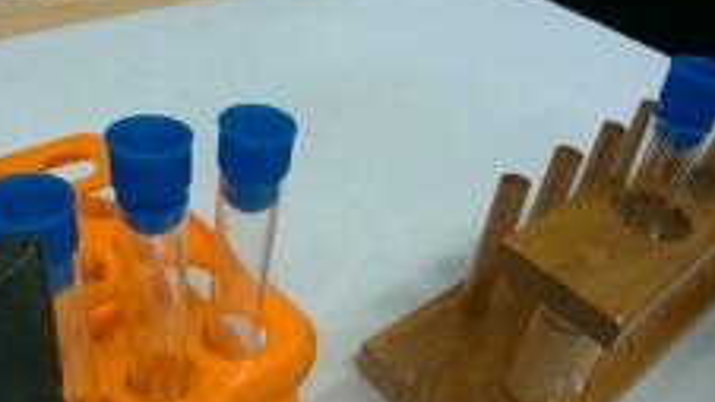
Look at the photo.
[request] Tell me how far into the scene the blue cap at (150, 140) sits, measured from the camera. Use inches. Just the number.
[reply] 5.2
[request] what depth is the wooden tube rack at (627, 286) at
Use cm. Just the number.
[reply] 16.4
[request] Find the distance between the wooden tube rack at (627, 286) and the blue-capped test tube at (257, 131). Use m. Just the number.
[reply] 0.095
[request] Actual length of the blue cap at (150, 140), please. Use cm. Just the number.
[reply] 2.3
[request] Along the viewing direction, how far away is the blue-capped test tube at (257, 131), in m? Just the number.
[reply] 0.143
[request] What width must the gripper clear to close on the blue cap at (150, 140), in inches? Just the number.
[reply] 0.6
